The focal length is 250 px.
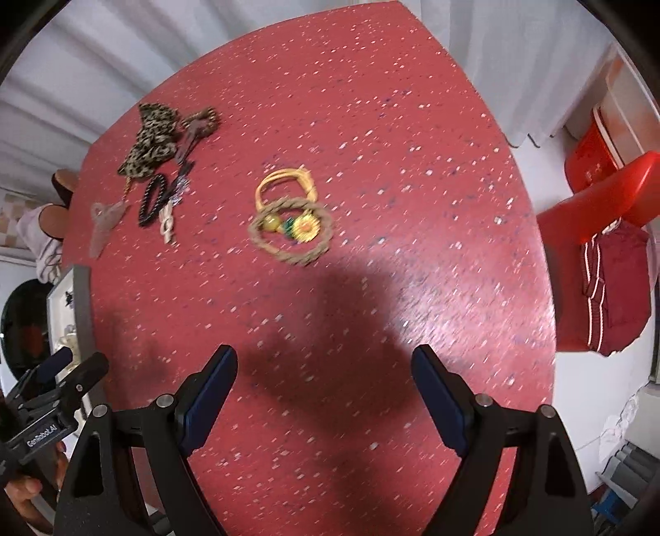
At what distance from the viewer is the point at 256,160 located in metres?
0.21

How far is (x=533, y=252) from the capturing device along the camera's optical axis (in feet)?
0.47

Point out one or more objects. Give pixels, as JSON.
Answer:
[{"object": "braided ties", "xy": [290, 224]}, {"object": "red plastic chair", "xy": [609, 194]}, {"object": "dark red garment", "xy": [614, 288]}]

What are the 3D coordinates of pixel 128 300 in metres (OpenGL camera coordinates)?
(-0.231, -0.022, -0.236)

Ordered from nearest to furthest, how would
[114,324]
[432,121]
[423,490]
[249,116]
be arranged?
[423,490] < [432,121] < [249,116] < [114,324]

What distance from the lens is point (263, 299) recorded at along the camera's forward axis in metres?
0.19

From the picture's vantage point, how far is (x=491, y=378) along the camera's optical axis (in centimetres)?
14.3

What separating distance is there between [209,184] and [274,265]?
114 millimetres

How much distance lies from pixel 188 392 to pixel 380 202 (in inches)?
6.55

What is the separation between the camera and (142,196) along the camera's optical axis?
24.9cm

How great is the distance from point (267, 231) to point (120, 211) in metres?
0.23

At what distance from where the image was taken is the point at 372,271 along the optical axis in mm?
172

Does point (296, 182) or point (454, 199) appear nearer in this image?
point (454, 199)

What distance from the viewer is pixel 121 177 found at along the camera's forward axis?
27.6cm

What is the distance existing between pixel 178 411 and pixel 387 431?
14.7cm

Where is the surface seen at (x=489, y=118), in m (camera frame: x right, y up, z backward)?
(0.151, 0.148, -0.158)

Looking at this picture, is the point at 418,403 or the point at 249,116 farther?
the point at 249,116

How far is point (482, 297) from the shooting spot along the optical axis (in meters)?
0.15
